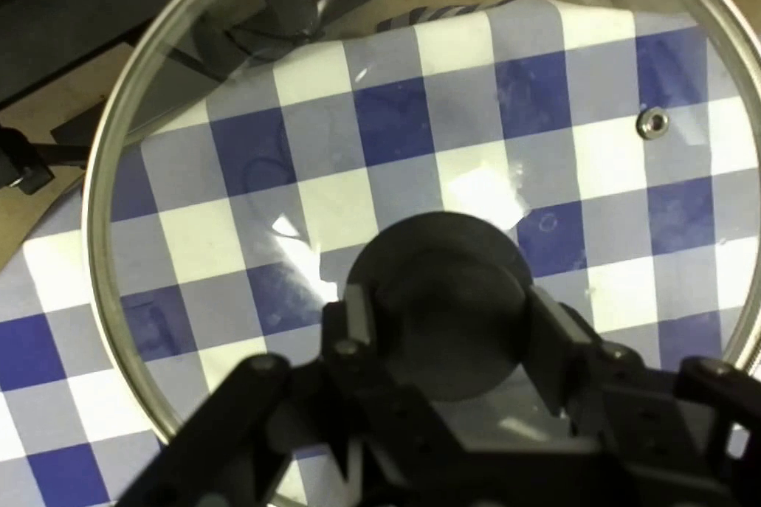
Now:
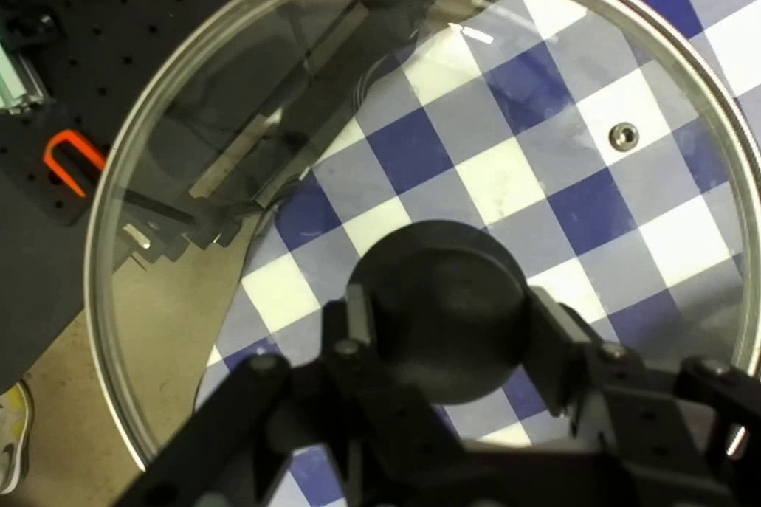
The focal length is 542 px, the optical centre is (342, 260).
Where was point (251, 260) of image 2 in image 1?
[43, 224]
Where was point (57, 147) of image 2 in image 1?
out of view
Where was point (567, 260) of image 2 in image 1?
hidden
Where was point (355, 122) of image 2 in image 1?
[201, 107]
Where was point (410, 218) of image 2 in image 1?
[235, 231]
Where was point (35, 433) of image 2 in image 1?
out of view
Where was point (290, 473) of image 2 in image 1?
[28, 473]
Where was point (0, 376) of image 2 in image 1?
out of view
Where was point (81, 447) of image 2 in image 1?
out of view
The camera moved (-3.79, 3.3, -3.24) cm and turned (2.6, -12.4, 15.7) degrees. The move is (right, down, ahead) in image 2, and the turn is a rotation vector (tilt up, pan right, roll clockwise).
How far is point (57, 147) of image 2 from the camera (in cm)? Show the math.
Match in image 1: out of view, so can't triangulate
Estimated depth ≈ 34.5 cm
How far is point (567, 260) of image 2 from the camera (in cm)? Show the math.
Match in image 1: hidden, so can't triangulate
Estimated depth ≈ 34.3 cm
